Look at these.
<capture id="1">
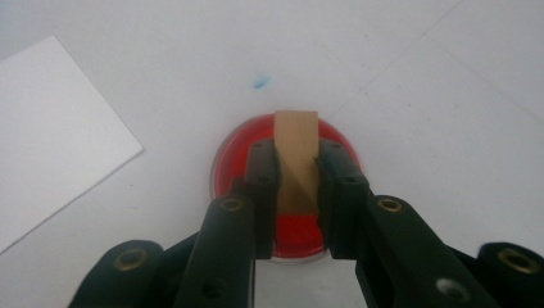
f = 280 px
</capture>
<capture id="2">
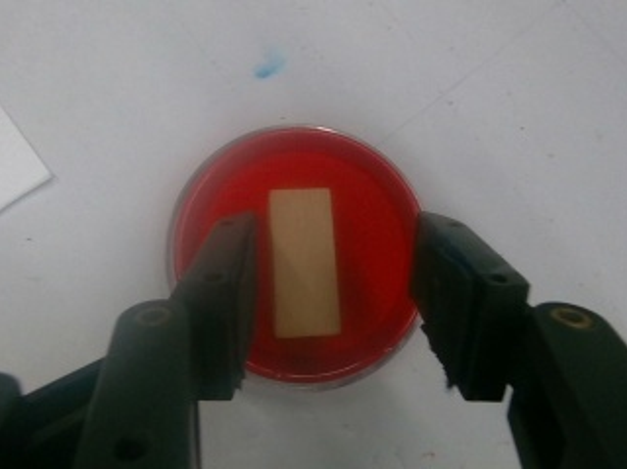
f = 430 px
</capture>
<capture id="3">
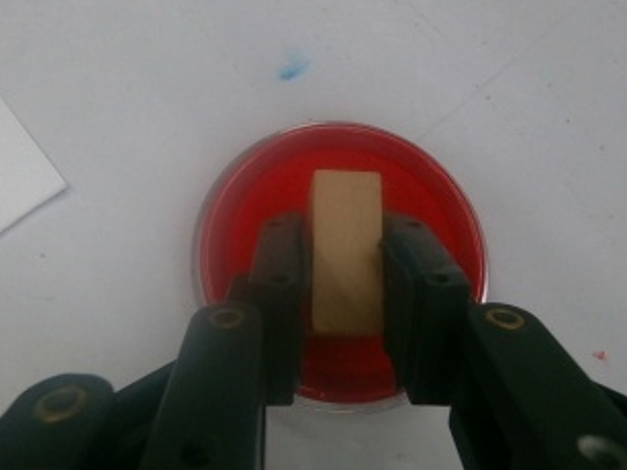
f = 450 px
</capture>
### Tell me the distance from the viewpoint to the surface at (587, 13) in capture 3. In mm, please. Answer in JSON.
{"value_mm": 169}

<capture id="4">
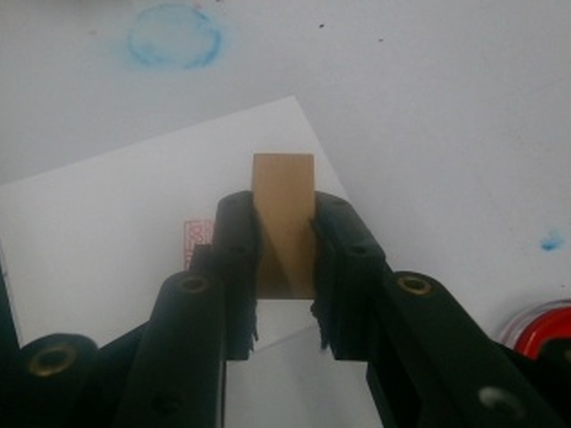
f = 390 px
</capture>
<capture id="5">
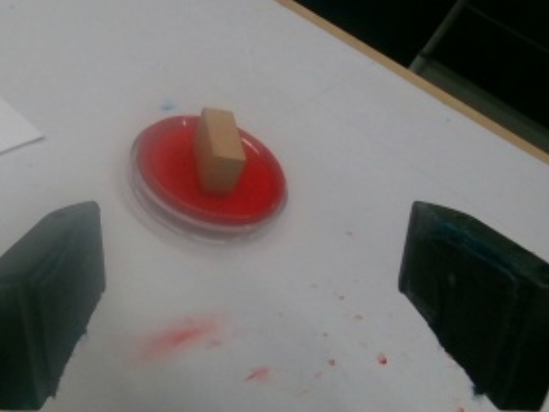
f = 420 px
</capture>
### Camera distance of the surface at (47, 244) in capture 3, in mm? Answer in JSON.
{"value_mm": 124}

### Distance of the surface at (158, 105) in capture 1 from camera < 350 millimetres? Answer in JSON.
{"value": true}

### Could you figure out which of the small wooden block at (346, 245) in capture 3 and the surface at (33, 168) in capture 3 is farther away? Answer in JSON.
{"value": "surface at (33, 168) in capture 3"}

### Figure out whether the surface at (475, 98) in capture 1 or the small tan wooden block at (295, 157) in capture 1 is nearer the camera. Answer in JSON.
{"value": "small tan wooden block at (295, 157) in capture 1"}

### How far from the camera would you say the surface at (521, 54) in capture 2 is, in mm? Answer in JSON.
{"value_mm": 167}

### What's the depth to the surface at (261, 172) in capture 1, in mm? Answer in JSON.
{"value_mm": 81}

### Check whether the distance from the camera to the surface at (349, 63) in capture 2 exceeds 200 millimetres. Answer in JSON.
{"value": false}

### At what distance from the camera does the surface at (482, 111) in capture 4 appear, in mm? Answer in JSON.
{"value_mm": 210}

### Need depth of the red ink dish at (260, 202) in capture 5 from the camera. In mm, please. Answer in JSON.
{"value_mm": 202}

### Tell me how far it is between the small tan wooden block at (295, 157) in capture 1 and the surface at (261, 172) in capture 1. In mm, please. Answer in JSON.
{"value_mm": 18}

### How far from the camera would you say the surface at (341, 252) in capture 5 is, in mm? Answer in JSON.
{"value_mm": 222}

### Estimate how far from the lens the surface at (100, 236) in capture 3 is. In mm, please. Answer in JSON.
{"value_mm": 127}

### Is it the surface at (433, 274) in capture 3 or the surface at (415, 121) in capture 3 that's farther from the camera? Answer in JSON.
{"value": "surface at (415, 121) in capture 3"}

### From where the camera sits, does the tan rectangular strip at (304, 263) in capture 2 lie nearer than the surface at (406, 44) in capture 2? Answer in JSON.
{"value": true}

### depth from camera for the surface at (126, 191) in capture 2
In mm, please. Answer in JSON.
{"value_mm": 135}

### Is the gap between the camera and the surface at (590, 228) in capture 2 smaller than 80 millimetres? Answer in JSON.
{"value": false}

